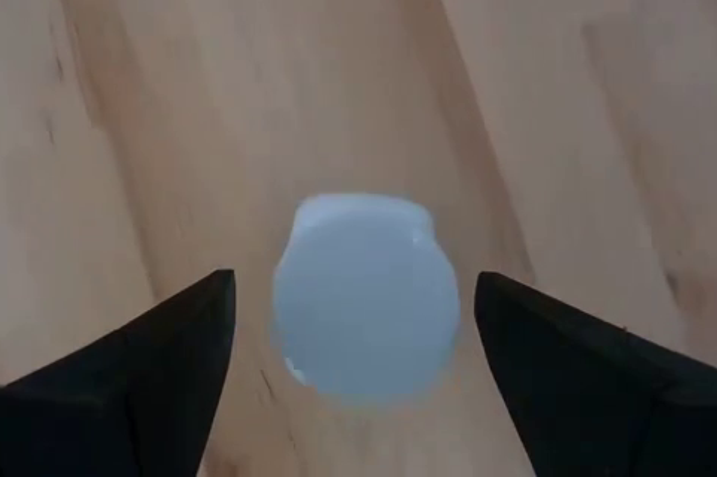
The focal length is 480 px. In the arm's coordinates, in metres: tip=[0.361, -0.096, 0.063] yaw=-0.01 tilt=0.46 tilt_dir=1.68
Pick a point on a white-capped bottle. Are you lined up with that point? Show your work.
White-capped bottle: pixel (365, 298)
Going straight down, the gripper lands at: (365, 297)
Error right in the image ≈ -0.001 m
Error up in the image ≈ 0.000 m
Image right, in the arm's axes = (cos(yaw), sin(yaw)) = (cos(-0.01), sin(-0.01)) = (1.000, -0.010)
Image up, in the arm's axes = (-sin(yaw), cos(yaw)) = (0.010, 1.000)
Move = error right × image right + error up × image up = -0.001 × (1.000, -0.010) + 0.000 × (0.010, 1.000) = (-0.001, 0.000) m
New position = tip + move = (0.361, -0.096) + (-0.001, 0.000) = (0.360, -0.096) m
Length of the move = √((-0.001)² + 0.000²) = 0.001 m
Lined up (within 0.02 m)? 0.001 < 0.02, so yes
